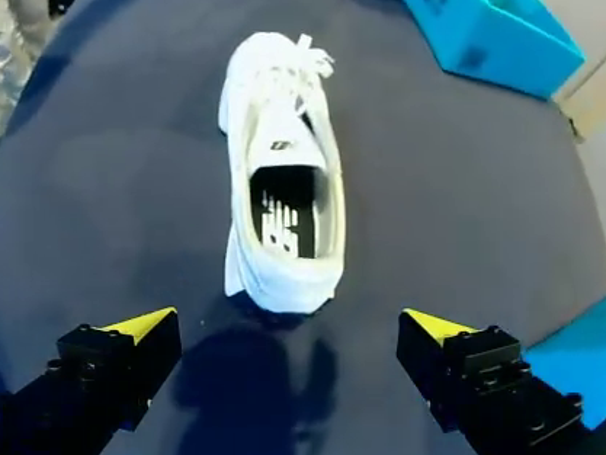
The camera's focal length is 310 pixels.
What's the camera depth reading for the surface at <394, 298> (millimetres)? I'd say 276 mm.
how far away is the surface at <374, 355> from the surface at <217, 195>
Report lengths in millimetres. They're about 207 mm apart.
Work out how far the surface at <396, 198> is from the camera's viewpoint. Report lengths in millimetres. Looks like 308 mm.
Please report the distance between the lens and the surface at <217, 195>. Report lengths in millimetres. 278 mm from the camera.
